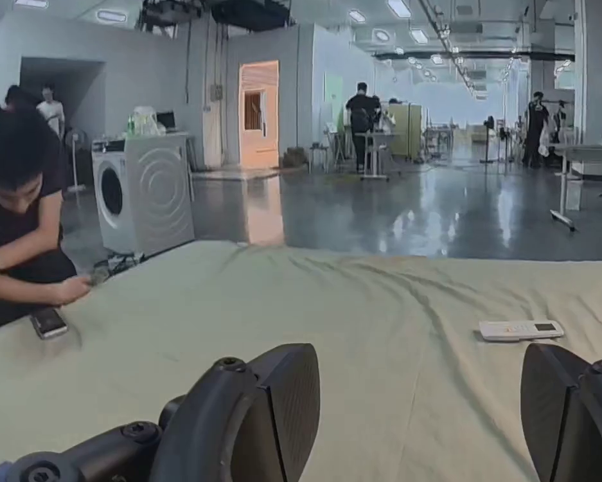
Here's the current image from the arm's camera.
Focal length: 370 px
[request] How far into the scene is the spot at pixel (157, 201), counting from the camera?
(1) 2.60 metres
(2) 4.56 metres
[reply] 1
[request] Depth of the spot at pixel (425, 376) from the viewer?
(1) 0.52 metres
(2) 2.45 metres
(3) 0.24 metres
(4) 1.13 metres
[reply] 1
[request] Estimate how far from the lens the spot at pixel (521, 6) is.
(1) 5.26 metres
(2) 2.95 metres
[reply] 1
[request] Given 4 metres, is the spot at pixel (412, 31) nearer the camera than that?
(1) Yes
(2) No
[reply] 2
[request] What's the length of the vector from the spot at pixel (424, 227) to the spot at pixel (425, 376)?
(1) 5.60 metres
(2) 1.37 metres
(3) 11.32 metres
(4) 2.77 metres
[reply] 4
[request] depth from camera for the spot at pixel (155, 239)
(1) 2.62 metres
(2) 1.32 metres
(3) 5.21 metres
[reply] 1
[request] distance from camera to the spot at pixel (205, 341)?
(1) 0.45 metres
(2) 0.70 metres
(3) 1.63 metres
(4) 1.07 metres
[reply] 2
